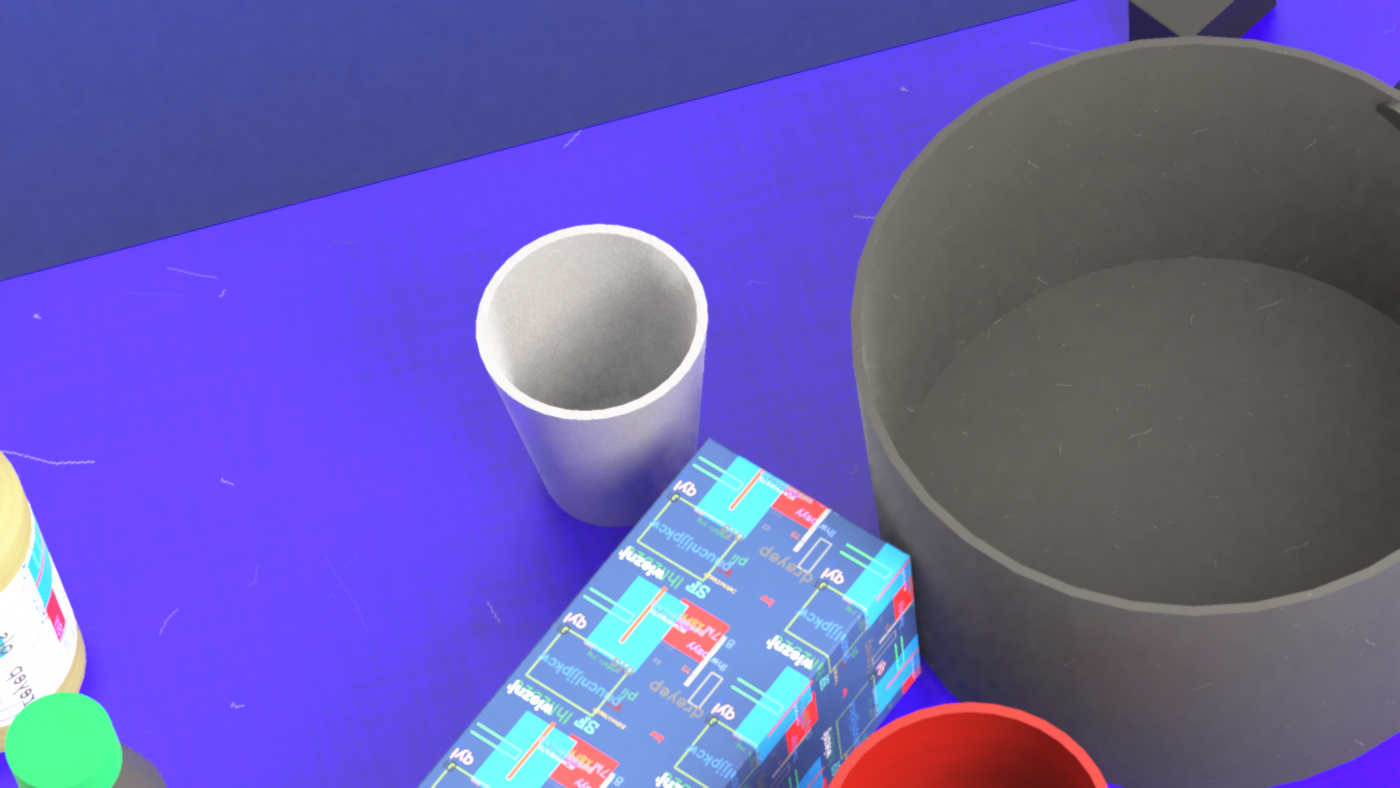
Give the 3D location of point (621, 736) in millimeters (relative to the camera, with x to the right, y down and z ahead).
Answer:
(-23, 98, 1348)

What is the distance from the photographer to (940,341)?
1.472 metres

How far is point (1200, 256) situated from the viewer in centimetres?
150.0

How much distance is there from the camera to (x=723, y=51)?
6.733 feet

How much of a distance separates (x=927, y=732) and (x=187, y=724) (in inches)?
10.34

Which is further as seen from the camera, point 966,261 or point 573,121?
point 573,121

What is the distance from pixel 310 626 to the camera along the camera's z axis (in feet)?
4.793

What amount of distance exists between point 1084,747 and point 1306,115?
0.672ft

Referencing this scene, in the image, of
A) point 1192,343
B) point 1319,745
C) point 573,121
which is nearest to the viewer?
point 1319,745

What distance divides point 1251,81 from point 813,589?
20.9cm

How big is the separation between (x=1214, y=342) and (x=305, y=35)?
1.974 feet

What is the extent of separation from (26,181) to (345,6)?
16.2cm

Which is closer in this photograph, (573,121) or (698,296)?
(698,296)

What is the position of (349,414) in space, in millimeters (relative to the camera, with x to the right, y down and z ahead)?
(-112, 7, 1501)

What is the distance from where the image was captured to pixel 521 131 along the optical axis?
2063 mm

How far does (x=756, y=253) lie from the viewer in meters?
1.521

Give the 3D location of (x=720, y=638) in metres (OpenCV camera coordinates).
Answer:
(0.006, 0.071, 1.362)

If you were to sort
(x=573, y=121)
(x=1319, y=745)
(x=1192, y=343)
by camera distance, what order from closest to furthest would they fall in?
(x=1319, y=745)
(x=1192, y=343)
(x=573, y=121)

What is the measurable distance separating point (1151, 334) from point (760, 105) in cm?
15.9

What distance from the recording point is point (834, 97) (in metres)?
1.551

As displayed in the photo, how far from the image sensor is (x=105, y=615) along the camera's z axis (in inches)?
57.85

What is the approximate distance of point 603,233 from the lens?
143.2 centimetres
